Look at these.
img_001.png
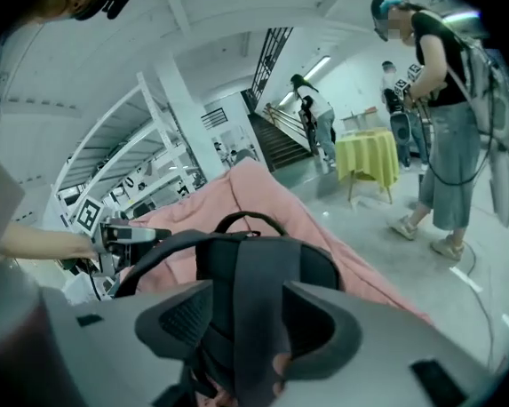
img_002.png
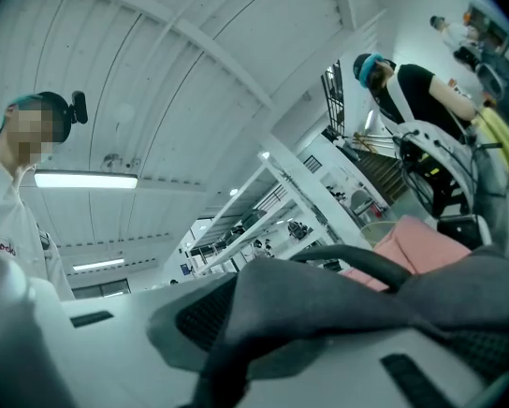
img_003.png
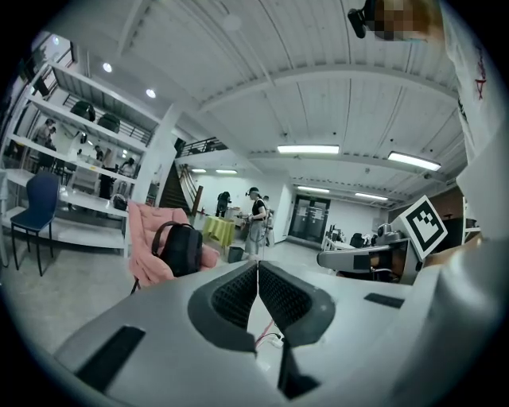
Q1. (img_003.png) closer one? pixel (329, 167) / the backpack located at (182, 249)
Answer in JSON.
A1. {"estimate": "backpack located at (182, 249)"}

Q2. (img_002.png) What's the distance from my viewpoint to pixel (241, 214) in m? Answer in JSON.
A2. {"estimate_m": 2.25}

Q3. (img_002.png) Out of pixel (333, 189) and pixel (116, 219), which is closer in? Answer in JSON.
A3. {"estimate": "pixel (116, 219)"}

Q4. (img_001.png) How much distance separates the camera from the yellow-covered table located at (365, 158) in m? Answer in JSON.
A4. {"estimate_m": 0.98}

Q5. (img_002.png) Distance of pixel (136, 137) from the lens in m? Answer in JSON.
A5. {"estimate_m": 1.26}

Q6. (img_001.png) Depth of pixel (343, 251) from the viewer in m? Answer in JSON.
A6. {"estimate_m": 0.27}

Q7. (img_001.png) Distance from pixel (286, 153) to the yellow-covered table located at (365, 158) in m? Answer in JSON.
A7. {"estimate_m": 2.98}

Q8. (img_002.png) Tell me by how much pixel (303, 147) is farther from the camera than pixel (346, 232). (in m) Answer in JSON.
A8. {"estimate_m": 6.36}

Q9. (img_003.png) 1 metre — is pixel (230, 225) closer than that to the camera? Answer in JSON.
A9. {"estimate": false}

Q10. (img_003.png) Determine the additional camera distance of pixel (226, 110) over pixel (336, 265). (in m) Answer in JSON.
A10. {"estimate_m": 1.97}

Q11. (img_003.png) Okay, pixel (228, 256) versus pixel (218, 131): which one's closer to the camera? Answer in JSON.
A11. {"estimate": "pixel (228, 256)"}

